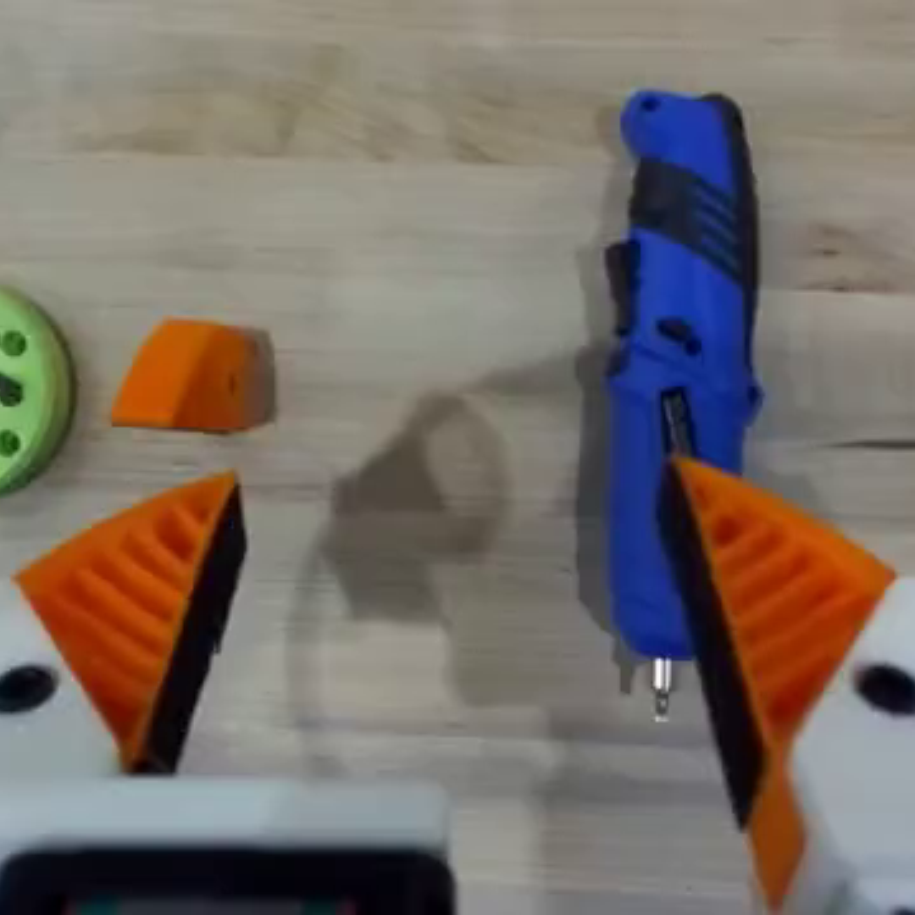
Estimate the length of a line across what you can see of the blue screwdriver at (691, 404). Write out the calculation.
Physical span ≈ 5.4 cm
Opposite edges: (612, 405), (759, 404)
Span in the image = √((759 - 612)² + (405 - 404)²) = 147 px
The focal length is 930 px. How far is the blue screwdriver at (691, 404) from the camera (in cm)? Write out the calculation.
Distance = focal length × physical span / span in the image = 930 × 5.4 / 147 = 34.2 cm
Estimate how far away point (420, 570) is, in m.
0.370
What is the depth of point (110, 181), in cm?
37.6
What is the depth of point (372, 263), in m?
0.372
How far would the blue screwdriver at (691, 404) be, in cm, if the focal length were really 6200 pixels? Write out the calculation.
Distance = focal length × physical span / span in the image = 6200 × 5.4 / 147 = 227.8 cm
